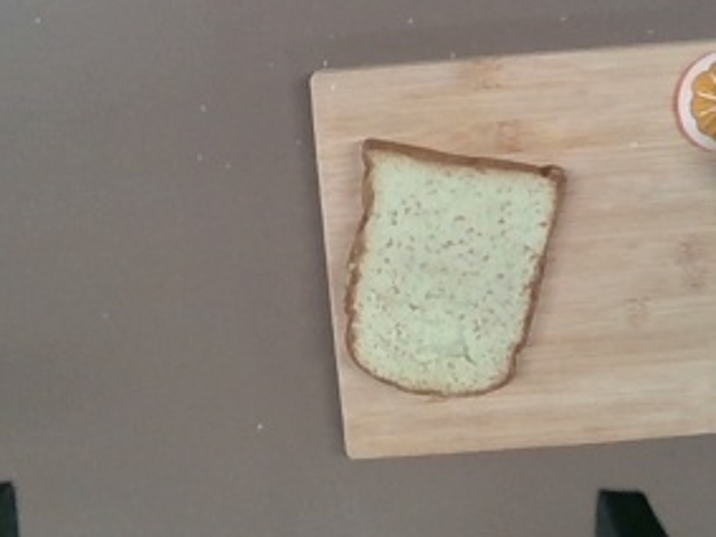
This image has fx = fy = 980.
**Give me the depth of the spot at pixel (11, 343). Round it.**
62 centimetres

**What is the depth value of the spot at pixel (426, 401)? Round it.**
61 centimetres

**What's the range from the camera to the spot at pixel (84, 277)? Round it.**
60 centimetres

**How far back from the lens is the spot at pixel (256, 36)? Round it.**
56 centimetres

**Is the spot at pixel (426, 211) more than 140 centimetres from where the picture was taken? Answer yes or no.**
no

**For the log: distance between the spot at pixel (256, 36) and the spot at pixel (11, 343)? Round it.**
24 centimetres

